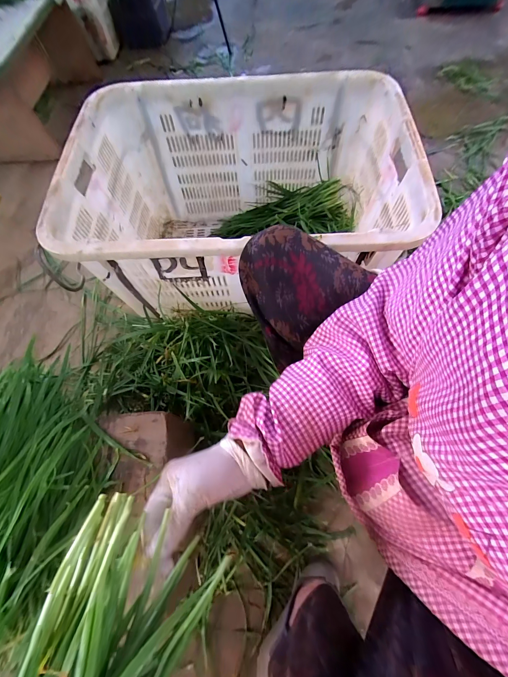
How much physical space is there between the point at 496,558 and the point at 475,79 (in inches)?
71.70

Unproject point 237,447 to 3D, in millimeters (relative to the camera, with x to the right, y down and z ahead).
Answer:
(-16, 106, 274)

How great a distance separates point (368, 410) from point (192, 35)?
5.513 ft

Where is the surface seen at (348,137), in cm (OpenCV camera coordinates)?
(24.5, -52.0, 72.7)

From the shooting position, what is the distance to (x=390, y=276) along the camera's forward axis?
33.0 cm

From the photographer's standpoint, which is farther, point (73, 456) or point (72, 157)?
point (72, 157)

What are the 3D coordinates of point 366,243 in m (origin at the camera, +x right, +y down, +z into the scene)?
(0.176, -0.147, 0.437)

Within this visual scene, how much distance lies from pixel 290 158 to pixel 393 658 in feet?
3.13

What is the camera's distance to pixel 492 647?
0.23 meters

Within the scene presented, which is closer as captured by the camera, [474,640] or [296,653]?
[474,640]

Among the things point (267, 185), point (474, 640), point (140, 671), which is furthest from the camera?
point (267, 185)

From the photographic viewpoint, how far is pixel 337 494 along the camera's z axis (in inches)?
24.08

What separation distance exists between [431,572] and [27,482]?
1.710 ft

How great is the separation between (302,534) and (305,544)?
0.059 feet

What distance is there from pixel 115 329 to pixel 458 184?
1167 mm

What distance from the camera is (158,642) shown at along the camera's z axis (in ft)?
0.63

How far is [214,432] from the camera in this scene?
0.65 metres

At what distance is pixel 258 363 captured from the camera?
2.180 ft

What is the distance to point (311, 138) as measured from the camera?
0.75 m

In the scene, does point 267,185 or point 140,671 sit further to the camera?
point 267,185

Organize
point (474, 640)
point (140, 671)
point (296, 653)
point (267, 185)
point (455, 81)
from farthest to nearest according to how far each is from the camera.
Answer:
point (455, 81) → point (267, 185) → point (296, 653) → point (474, 640) → point (140, 671)

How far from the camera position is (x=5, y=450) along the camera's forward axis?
0.42 metres

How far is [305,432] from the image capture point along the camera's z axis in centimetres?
30.1
